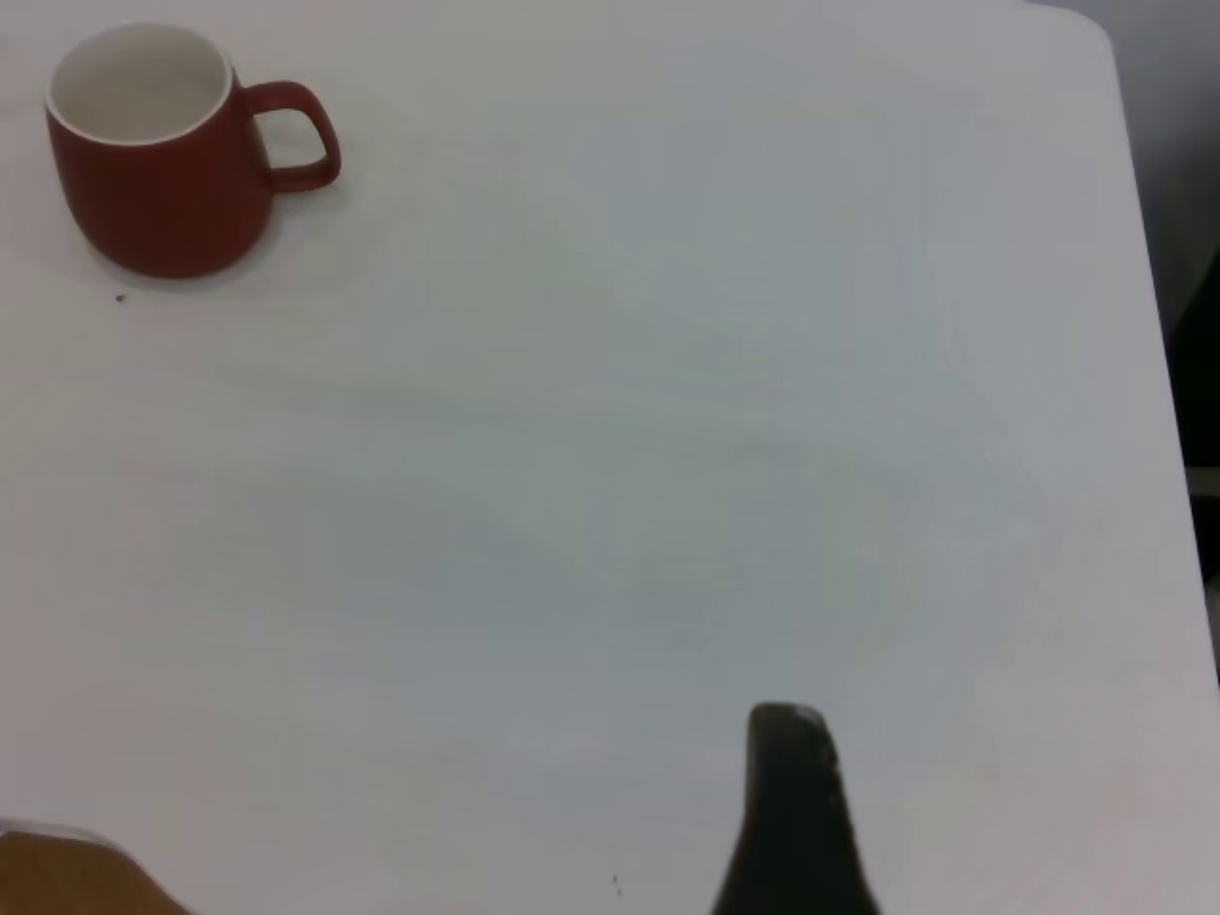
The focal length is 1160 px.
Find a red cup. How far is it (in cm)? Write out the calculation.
Position in the image: (172, 185)
Opposite edges: (74, 219), (238, 86)
Apparent size = sqrt((238 - 74)^2 + (219 - 86)^2) = 211 px
Physical size ≈ 10.0 cm
Distance from the camera = focal length * physical size / apparent size = 1160 * 10.0 / 211 = 55.0 cm
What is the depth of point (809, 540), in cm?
52.2
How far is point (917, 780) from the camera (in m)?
0.471
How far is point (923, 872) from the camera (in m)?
0.453
